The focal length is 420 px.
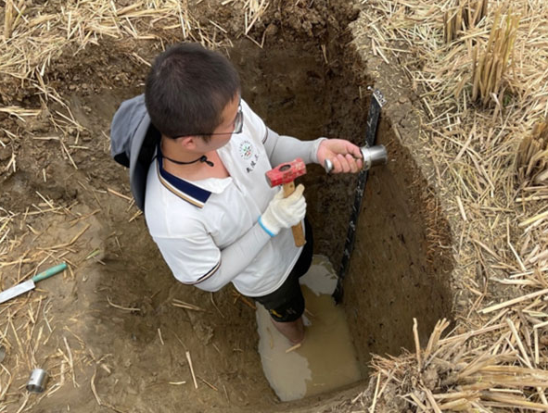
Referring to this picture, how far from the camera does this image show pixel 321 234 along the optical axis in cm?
396

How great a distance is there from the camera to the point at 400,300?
8.56 feet

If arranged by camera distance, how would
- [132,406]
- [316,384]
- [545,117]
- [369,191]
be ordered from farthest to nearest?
1. [316,384]
2. [369,191]
3. [132,406]
4. [545,117]

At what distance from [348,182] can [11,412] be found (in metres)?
2.52

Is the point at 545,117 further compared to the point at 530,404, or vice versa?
the point at 545,117

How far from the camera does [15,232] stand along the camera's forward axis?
2.87 m

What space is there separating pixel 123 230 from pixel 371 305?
190cm

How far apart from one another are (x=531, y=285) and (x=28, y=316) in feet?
8.75

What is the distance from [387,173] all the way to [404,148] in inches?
11.8

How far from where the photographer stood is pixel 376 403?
161cm

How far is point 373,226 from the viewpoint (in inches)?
111

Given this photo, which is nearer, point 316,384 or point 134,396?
point 134,396

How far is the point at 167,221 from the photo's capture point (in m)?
1.70

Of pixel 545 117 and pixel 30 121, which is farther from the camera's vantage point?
pixel 30 121

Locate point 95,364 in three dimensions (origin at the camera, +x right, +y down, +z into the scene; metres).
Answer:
(-1.01, 0.90, 2.37)

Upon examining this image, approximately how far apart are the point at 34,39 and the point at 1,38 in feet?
0.81

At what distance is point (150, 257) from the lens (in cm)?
304

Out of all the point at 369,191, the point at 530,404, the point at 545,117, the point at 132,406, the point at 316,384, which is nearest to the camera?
the point at 530,404

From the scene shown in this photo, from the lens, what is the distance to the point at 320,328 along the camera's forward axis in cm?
372

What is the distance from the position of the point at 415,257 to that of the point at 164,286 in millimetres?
1750

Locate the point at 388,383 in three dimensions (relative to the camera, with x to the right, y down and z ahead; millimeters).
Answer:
(445, 693, 1632)

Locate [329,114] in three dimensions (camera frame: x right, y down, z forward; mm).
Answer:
(423, -701, 3187)

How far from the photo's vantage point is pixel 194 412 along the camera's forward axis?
2.51m
